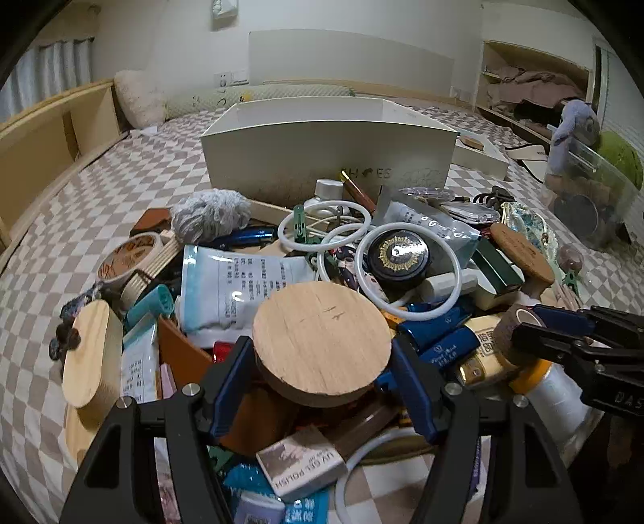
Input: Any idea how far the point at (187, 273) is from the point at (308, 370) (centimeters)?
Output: Approximately 9.9 cm.
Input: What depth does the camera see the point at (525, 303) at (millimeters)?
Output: Approximately 170 mm.
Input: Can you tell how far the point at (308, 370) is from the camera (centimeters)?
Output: Approximately 9.6 cm.
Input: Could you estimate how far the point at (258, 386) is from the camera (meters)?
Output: Approximately 0.120 m.
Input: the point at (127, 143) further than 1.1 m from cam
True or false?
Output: False.
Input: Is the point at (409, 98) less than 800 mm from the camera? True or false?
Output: False.
